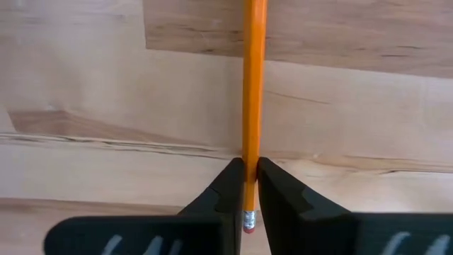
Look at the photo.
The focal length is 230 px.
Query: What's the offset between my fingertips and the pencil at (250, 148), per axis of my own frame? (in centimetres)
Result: Left by 0 centimeters, then up by 1 centimeter, then back by 0 centimeters
